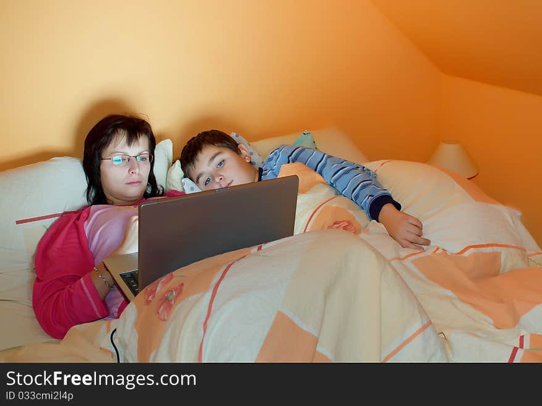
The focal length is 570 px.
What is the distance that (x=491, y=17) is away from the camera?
2079 mm

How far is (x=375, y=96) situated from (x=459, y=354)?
1739mm

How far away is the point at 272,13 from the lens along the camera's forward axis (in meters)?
2.20

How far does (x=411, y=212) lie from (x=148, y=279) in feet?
2.73

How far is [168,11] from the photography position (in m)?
1.95

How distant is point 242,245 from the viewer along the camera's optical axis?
1237mm

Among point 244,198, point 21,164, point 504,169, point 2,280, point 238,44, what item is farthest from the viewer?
point 504,169

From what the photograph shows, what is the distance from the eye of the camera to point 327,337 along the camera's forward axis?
0.96 meters

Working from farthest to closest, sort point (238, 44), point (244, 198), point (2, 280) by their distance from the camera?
1. point (238, 44)
2. point (2, 280)
3. point (244, 198)

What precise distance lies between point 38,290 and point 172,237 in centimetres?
55

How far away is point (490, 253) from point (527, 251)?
23cm

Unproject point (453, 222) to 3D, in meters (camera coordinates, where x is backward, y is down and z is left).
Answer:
(-1.55, 0.05, -0.49)

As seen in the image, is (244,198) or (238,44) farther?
(238,44)

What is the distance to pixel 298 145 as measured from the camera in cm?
211

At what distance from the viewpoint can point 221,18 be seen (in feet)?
6.81

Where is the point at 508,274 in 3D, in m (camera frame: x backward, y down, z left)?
(-1.42, 0.18, -0.59)

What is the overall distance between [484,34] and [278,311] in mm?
1746

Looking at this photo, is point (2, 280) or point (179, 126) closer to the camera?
point (2, 280)

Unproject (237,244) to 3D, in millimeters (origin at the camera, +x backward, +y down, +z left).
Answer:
(-1225, 89, 72)

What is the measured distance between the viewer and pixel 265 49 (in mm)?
2223

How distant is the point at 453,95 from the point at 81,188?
190cm

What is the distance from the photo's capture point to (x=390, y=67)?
2650 mm

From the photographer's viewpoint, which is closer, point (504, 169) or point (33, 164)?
point (33, 164)
